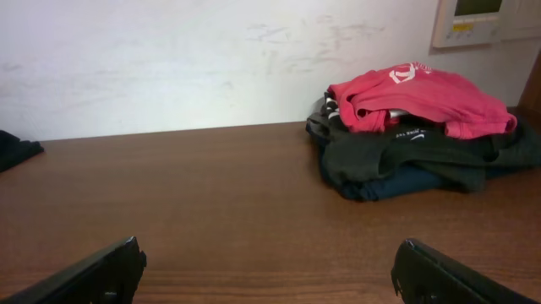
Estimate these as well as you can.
Q: How far are you from the red cloth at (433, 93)? Measure from the fingertips. I need it in centimetres. No need to be exact. Answer in JSON.
A: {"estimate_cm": 38}
